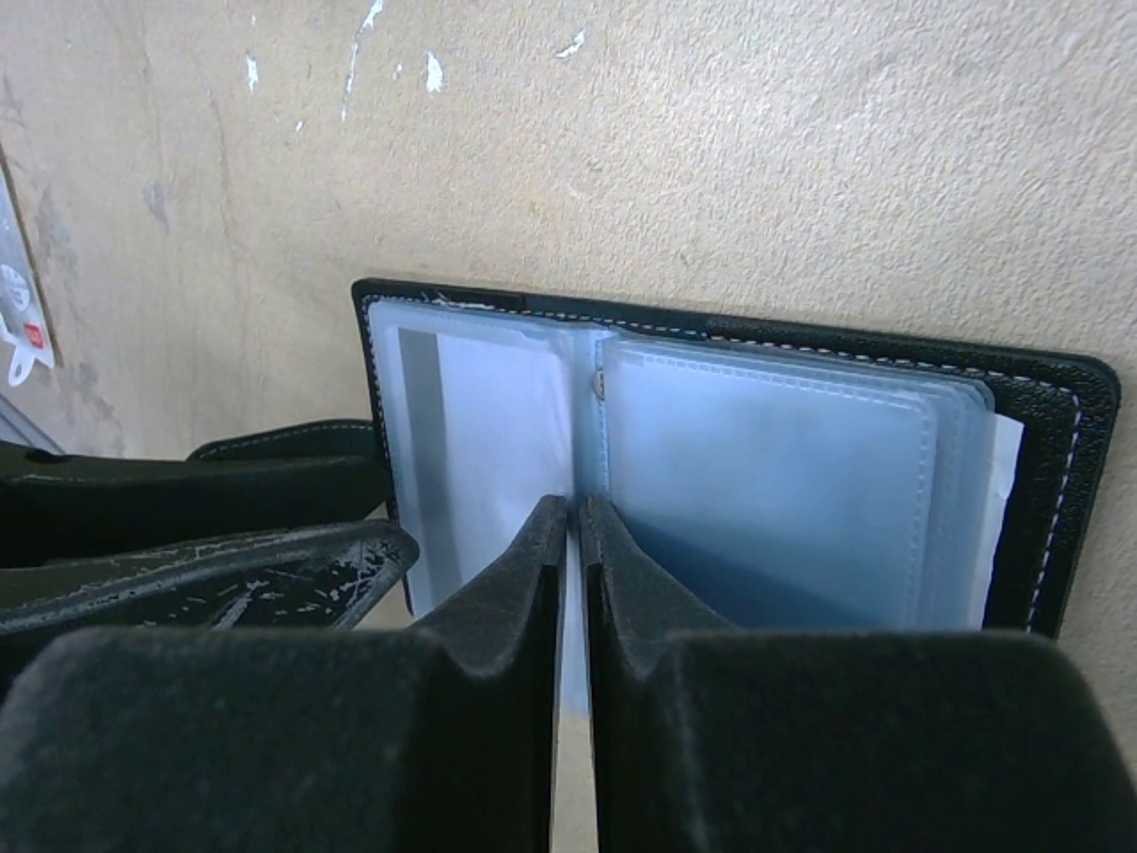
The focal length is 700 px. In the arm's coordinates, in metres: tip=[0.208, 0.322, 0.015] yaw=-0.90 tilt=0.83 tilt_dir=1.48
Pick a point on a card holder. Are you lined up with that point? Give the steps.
Card holder: pixel (1063, 398)
Where the gripper would land if lowered vertically: (594, 499)
Offset right in the picture: about 0.081 m
Offset up in the picture: about 0.041 m
Picture right, in the arm's axes = (cos(yaw), sin(yaw)) = (cos(-0.90), sin(-0.90)) = (0.622, -0.783)
Picture up, in the arm's axes = (-sin(yaw), cos(yaw)) = (0.783, 0.622)
Move = offset right * picture right + offset up * picture up = 0.081 * (0.622, -0.783) + 0.041 * (0.783, 0.622) = (0.082, -0.038) m
Target = tip + move = (0.208, 0.322) + (0.082, -0.038) = (0.290, 0.284) m
Distance to move = sqrt(0.082^2 + (-0.038)^2) = 0.090 m
Lined up (within 0.02 m)? 0.090 >= 0.02, so no
